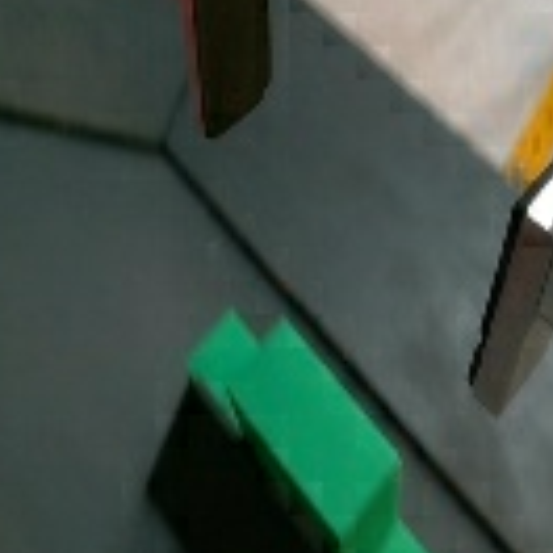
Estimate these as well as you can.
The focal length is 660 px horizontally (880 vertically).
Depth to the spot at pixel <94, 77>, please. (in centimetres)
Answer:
55.1
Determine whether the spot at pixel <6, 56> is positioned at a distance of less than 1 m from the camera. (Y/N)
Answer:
Y
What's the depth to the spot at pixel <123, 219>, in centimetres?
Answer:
47.8
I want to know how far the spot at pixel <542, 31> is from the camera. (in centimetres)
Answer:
63.4
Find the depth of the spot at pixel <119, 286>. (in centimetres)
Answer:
40.9
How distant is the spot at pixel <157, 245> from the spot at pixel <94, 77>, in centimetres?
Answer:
14.1
